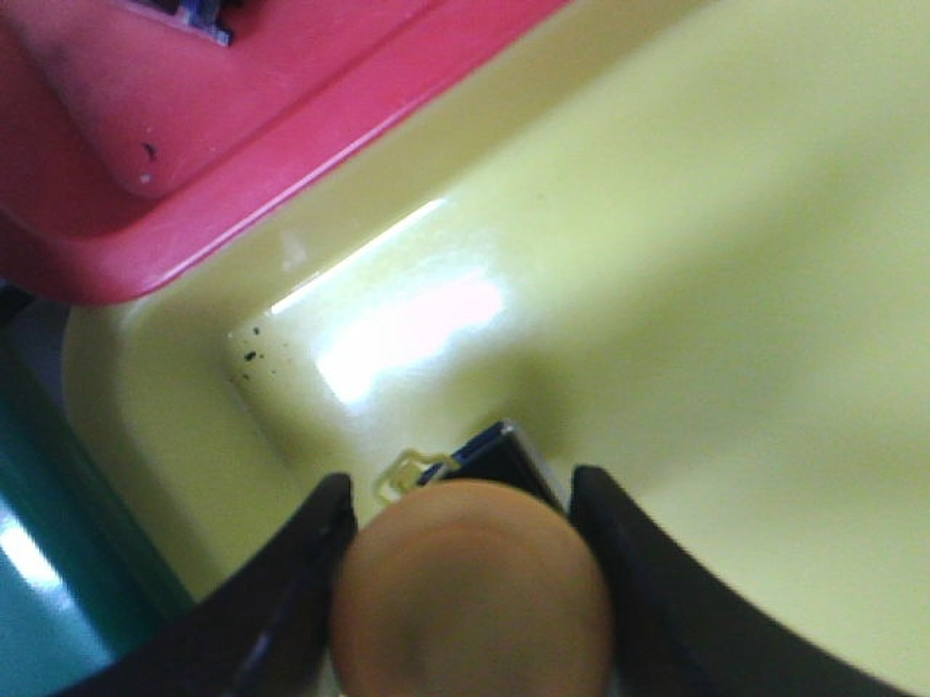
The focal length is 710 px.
Q1. Would you need to slide right to line up with the red tray located at x=150, y=138?
A1. Nope.

Q2. Which gripper-frame move puts the fingers right at the yellow tray located at x=644, y=246?
A2. 1.6 inches right; 1.2 inches up; 2.7 inches forward.

Q3. Is the gripper going to be short of the red tray located at x=150, y=138 even after moving 7.3 inches in the direction it points?
A3. Nope.

